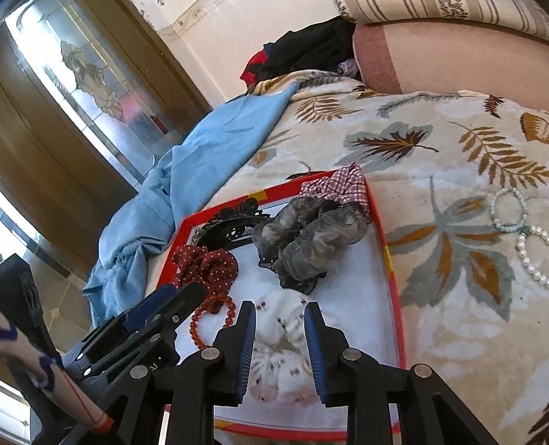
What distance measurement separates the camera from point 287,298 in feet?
0.513

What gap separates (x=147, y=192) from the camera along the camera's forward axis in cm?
46.1

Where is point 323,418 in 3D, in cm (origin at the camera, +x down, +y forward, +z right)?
(14.0, 12.4, 3.5)

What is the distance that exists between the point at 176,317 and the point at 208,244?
0.137m

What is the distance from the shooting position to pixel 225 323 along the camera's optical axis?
0.211m

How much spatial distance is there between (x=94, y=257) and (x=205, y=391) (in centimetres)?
104.7

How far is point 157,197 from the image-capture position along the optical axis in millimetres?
439

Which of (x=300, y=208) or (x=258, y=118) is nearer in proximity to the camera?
(x=300, y=208)

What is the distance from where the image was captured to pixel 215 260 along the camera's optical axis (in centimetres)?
24.4

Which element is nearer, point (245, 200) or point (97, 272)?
point (245, 200)

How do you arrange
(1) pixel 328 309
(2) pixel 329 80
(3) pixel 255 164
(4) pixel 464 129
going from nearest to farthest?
(1) pixel 328 309 < (4) pixel 464 129 < (3) pixel 255 164 < (2) pixel 329 80

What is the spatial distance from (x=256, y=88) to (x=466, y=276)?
0.744 m

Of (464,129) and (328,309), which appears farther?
(464,129)

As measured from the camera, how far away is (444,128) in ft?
0.905

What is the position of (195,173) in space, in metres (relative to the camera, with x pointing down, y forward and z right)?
(-0.103, 0.468, -0.162)

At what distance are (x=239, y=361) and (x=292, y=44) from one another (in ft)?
2.726

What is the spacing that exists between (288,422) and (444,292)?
162 millimetres

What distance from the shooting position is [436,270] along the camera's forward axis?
16.7 centimetres

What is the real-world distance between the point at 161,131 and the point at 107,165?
12.04 inches

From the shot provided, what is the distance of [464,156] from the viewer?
8.90 inches

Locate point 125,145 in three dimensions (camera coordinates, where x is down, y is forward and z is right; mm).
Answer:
(-355, 857, -649)

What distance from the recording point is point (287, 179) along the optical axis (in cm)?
33.9

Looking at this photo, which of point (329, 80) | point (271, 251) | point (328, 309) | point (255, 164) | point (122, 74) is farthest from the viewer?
point (122, 74)
